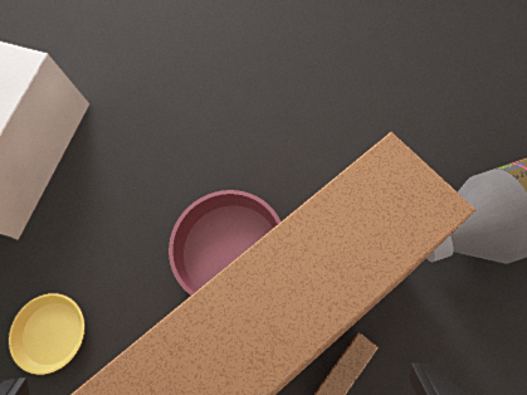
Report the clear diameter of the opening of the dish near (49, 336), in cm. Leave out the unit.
5.4
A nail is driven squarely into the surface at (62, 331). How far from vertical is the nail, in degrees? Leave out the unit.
0
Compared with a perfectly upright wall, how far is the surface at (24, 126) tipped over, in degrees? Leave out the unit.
0
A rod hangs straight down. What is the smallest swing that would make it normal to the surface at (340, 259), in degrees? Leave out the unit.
0
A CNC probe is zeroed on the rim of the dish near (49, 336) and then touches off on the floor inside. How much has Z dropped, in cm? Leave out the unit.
0.7
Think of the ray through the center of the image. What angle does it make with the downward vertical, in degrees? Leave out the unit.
21
